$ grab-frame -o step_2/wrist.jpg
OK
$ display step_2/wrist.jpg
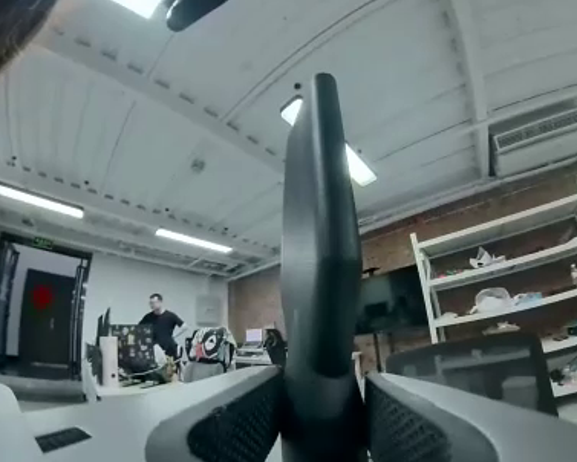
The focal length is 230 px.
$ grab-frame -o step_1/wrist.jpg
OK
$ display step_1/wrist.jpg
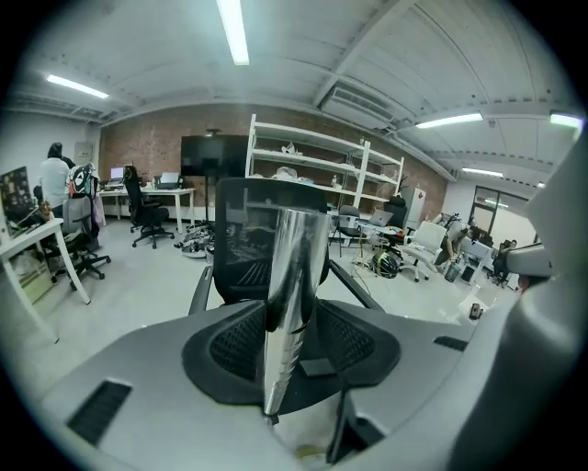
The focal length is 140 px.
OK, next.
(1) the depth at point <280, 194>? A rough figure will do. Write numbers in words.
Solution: sixty centimetres
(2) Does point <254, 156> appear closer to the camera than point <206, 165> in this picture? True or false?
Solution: false
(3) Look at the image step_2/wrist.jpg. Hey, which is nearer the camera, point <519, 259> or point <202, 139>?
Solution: point <519, 259>
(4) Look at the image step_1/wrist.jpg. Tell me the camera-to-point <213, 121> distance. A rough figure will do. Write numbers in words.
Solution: two hundred nineteen centimetres
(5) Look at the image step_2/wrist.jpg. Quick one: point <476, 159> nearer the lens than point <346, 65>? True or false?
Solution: false
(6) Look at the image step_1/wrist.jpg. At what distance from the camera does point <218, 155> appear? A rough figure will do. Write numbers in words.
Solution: two hundred twelve centimetres
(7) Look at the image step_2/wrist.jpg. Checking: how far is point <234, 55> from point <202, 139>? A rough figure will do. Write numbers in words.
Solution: ninety-nine centimetres
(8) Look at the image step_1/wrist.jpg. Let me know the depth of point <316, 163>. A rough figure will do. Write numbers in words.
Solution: two hundred thirty-nine centimetres
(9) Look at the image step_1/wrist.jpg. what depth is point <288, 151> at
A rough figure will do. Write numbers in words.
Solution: two hundred thirty-one centimetres
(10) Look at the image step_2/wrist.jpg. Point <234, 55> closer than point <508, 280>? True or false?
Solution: true
